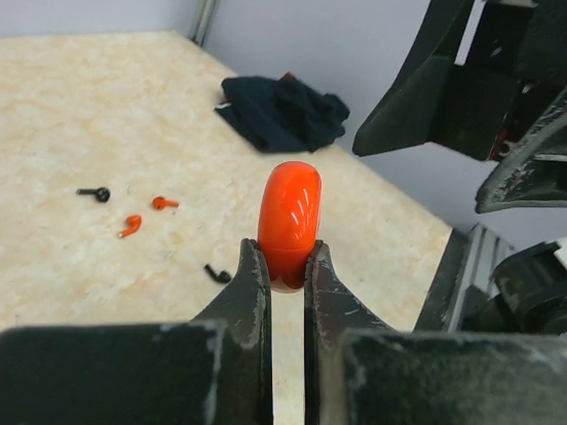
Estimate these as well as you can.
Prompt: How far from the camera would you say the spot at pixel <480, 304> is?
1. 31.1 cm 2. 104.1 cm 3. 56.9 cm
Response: 3. 56.9 cm

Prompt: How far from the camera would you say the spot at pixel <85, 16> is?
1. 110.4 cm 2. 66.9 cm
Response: 2. 66.9 cm

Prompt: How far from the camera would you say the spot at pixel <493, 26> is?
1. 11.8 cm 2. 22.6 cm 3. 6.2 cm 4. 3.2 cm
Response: 2. 22.6 cm

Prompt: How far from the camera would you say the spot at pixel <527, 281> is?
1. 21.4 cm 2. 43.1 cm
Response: 2. 43.1 cm

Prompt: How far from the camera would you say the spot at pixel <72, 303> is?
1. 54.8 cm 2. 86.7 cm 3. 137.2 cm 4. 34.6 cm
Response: 4. 34.6 cm

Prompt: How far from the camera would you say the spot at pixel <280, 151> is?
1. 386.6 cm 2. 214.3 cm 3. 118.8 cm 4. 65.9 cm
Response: 4. 65.9 cm

